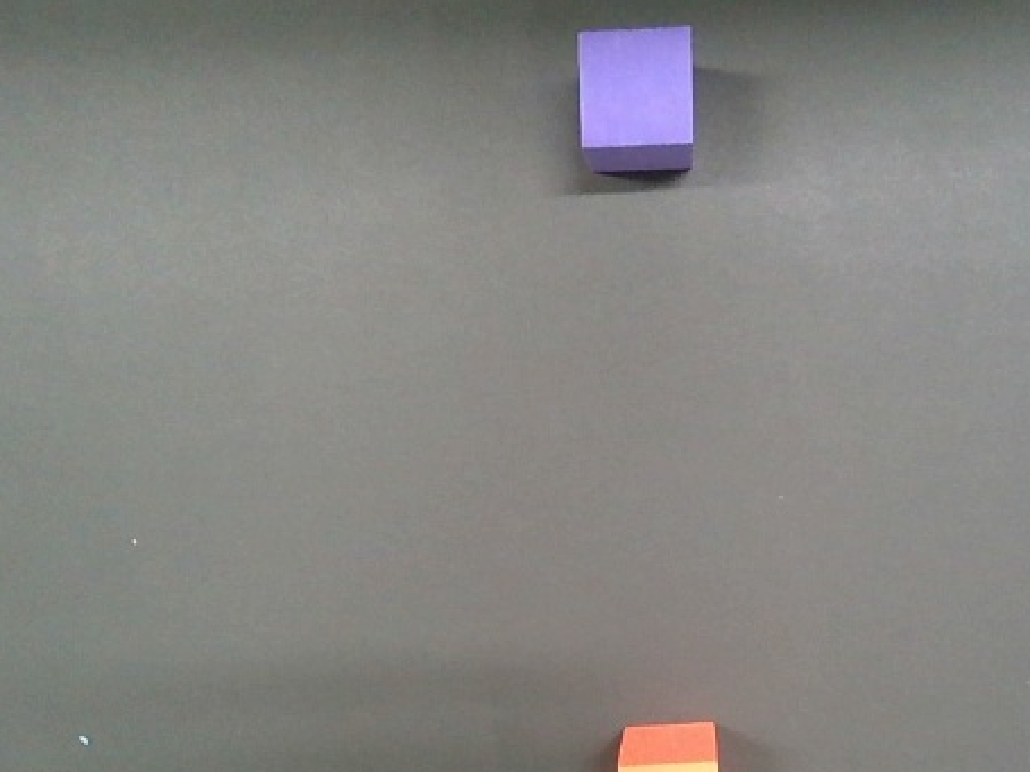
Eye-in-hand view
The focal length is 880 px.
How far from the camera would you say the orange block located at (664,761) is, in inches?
21.0 inches from the camera.
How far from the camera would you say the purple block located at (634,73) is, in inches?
18.5 inches from the camera.
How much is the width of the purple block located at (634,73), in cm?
Approximately 6.0 centimetres.
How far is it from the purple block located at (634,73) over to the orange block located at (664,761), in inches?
The distance is about 15.5 inches.
